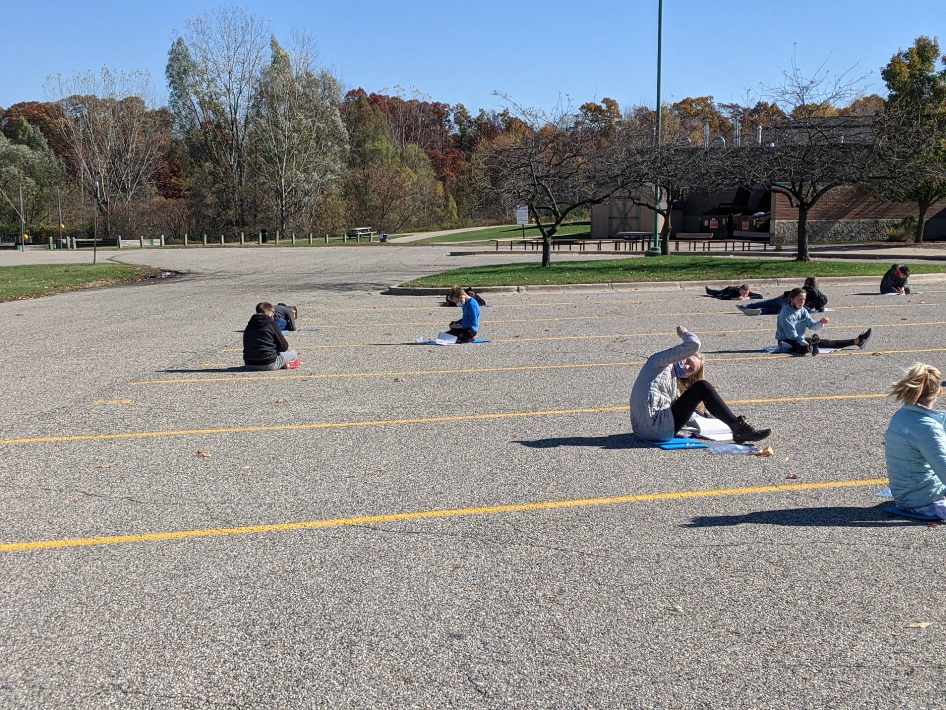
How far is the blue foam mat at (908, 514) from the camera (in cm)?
623.4
